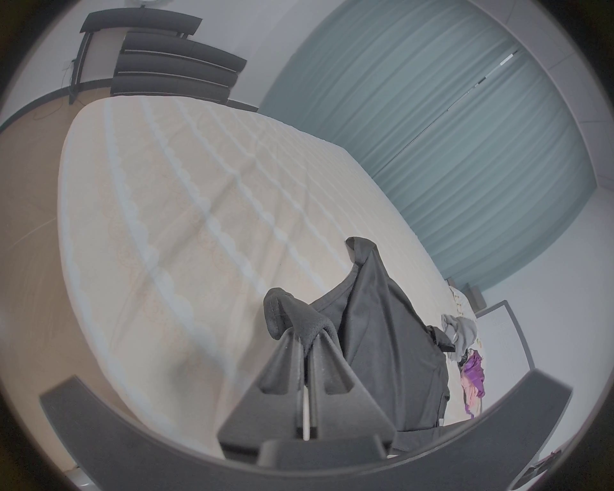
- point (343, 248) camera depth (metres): 0.315
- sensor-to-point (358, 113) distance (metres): 1.252
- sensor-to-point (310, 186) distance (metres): 0.374
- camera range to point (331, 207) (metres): 0.377
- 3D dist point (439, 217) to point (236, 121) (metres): 1.676
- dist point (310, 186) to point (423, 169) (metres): 1.396
